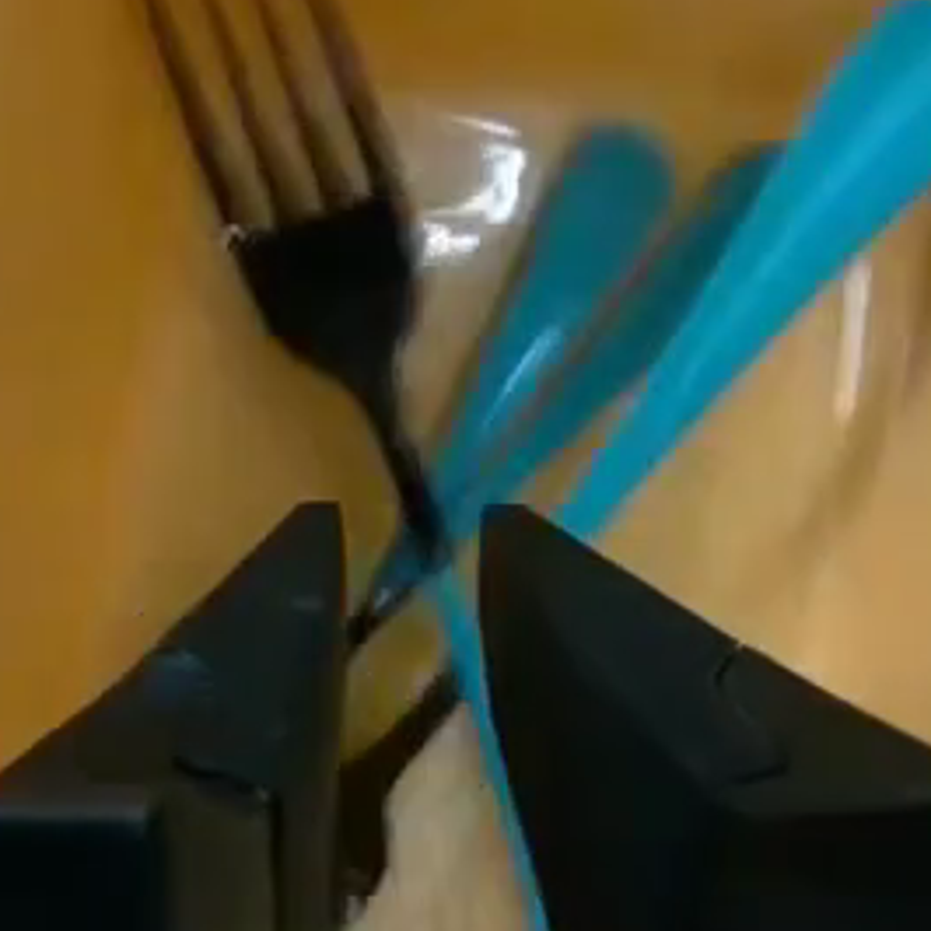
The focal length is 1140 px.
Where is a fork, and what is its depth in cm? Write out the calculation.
Position in the image: (316, 229)
Edges: (236, 262), (404, 200)
Size in pixels = √((404 - 236)² + (262 - 200)²) = 179 px
Real size ≈ 2.5 cm
Depth = focal length · real size / size in pixels = 1140 · 2.5 / 179 = 15.9 cm
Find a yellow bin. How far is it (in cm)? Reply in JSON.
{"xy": [113, 435], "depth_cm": 16.9}
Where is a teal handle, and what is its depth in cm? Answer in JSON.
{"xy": [929, 82], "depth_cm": 14.1}
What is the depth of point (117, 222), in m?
0.156
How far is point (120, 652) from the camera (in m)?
0.177
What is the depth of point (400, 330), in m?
0.163
